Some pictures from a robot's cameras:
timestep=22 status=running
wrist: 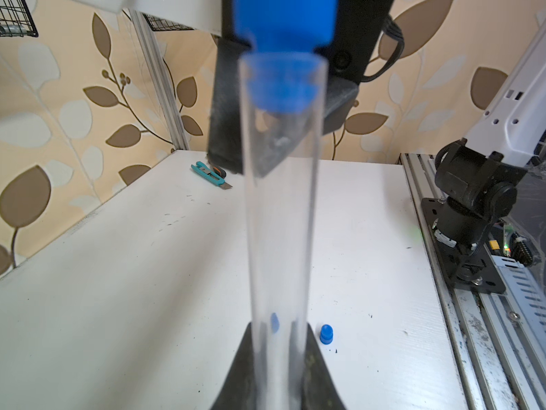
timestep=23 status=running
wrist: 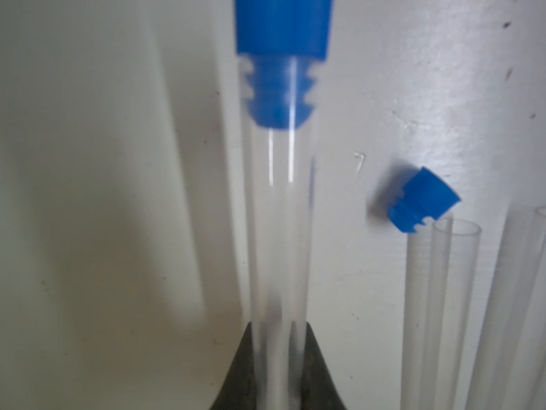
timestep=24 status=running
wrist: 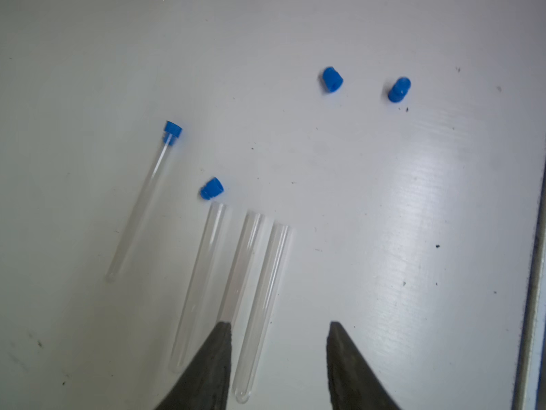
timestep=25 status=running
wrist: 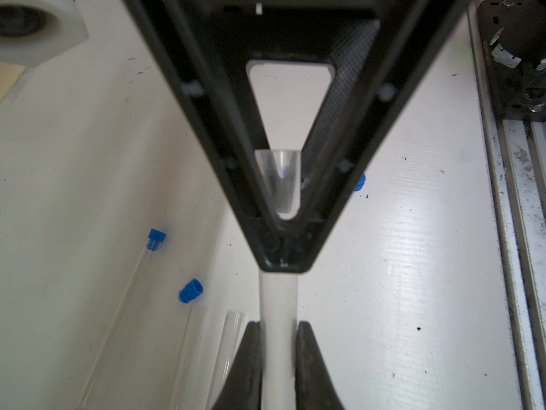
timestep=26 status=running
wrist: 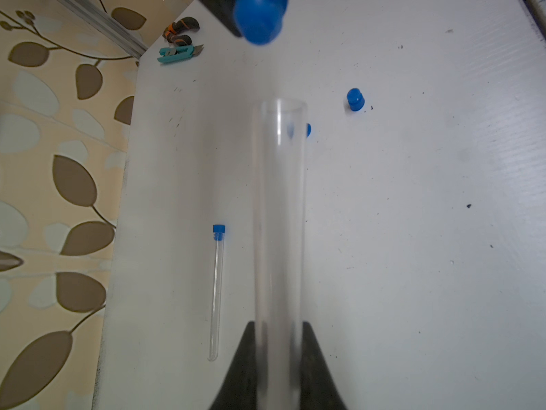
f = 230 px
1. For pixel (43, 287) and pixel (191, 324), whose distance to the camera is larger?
Pixel (43, 287).
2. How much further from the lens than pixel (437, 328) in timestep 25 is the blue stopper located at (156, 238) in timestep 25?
About 50 mm.
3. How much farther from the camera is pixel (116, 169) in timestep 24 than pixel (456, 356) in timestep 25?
58 mm.
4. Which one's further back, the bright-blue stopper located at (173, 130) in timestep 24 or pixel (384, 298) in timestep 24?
The bright-blue stopper located at (173, 130) in timestep 24.
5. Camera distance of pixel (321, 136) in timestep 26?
About 271 mm.
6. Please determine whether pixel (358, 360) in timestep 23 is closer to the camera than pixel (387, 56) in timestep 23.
Nope.
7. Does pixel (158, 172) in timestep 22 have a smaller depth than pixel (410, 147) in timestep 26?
Nope.
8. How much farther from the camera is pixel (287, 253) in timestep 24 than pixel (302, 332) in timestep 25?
138 mm.
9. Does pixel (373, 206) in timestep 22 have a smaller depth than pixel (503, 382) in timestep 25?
Nope.
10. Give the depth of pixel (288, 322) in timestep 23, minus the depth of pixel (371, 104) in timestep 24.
-126 mm.
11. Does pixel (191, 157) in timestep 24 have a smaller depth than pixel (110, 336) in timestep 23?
Nope.
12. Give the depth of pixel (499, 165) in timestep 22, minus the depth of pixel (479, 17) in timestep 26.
71 mm.
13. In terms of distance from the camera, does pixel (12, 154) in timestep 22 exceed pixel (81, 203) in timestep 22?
Nope.
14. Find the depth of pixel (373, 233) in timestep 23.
About 95 mm.
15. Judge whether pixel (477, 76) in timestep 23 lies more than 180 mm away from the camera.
Nope.
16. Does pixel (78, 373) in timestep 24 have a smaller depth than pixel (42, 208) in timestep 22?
Yep.
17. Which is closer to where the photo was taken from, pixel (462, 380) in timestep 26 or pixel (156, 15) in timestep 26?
Pixel (462, 380) in timestep 26.
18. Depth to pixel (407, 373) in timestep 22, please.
About 249 mm.
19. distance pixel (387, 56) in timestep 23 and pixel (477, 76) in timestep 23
About 31 mm.
